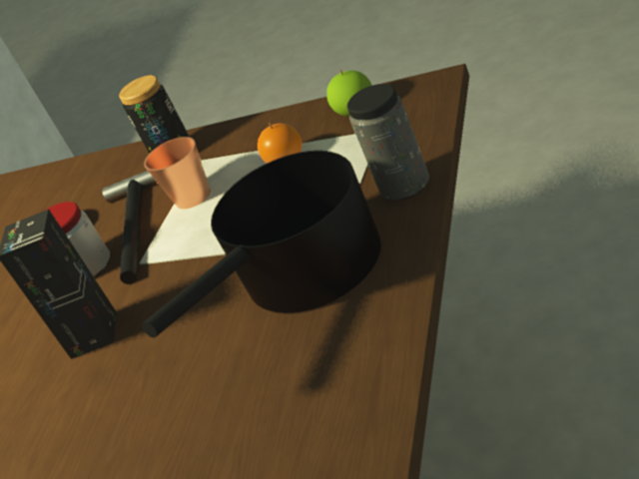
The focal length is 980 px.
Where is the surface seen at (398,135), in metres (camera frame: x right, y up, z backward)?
(0.106, 0.139, -1.308)

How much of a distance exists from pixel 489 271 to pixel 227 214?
960 mm

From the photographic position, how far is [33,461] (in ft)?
3.992

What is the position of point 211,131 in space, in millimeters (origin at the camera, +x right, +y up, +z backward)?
(-195, 195, -1758)

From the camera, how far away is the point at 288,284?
4.014 feet

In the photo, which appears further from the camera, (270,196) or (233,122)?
(233,122)

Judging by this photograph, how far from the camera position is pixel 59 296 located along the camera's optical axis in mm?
1300

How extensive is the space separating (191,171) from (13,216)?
445 mm

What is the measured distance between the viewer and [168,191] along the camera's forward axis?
1544 mm

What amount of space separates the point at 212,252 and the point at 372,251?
0.284 m

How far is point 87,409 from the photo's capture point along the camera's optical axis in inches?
49.55

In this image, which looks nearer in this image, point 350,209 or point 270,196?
point 350,209

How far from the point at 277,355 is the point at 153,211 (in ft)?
1.627

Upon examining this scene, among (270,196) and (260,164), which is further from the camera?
(260,164)

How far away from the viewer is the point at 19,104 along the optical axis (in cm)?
275.5

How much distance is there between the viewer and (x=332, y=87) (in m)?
1.574

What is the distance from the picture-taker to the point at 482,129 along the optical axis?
259.5cm
